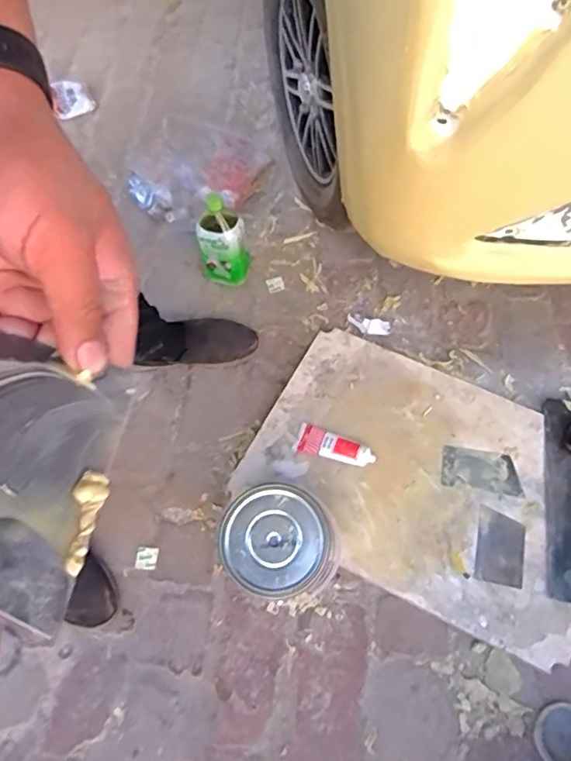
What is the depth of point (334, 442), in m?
0.973
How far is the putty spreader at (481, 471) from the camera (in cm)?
97.1
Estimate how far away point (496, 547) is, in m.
0.910
